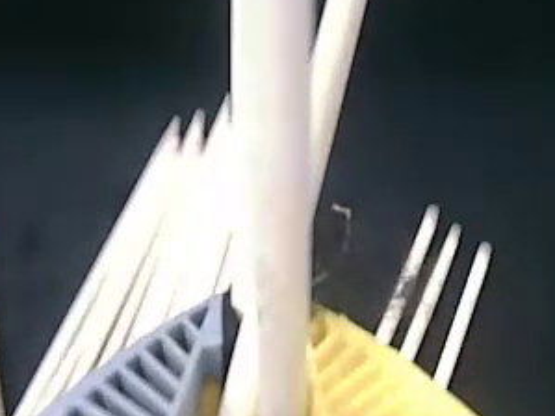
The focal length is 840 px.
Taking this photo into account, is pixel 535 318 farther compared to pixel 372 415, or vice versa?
pixel 535 318

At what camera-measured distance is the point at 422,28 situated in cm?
40.3

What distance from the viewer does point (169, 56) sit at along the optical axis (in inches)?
15.96

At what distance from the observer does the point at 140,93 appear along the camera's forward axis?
0.394 m

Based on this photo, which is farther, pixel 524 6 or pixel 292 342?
pixel 524 6

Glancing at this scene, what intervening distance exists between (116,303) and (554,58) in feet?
0.740

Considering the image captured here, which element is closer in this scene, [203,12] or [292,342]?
[292,342]

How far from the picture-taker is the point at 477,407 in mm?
302

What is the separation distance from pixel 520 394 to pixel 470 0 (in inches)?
7.85

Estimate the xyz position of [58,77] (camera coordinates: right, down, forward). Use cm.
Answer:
(-10.5, -6.3, 40.3)

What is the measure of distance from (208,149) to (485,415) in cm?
16.0

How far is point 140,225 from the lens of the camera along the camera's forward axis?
1.156 feet

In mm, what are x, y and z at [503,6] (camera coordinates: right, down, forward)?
(111, -98, 408)

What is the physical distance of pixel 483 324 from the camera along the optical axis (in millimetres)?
319

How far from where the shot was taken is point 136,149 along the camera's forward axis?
0.376m

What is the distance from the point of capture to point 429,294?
326 mm

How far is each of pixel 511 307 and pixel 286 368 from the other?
225mm

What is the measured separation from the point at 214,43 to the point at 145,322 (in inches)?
5.87

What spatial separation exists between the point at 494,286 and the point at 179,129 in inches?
6.07

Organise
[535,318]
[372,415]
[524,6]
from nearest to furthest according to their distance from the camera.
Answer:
[372,415] < [535,318] < [524,6]

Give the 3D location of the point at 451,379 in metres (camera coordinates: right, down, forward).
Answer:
(0.063, 0.062, 0.308)

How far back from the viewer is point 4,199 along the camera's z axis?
367mm

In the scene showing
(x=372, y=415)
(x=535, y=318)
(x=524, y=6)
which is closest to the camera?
(x=372, y=415)
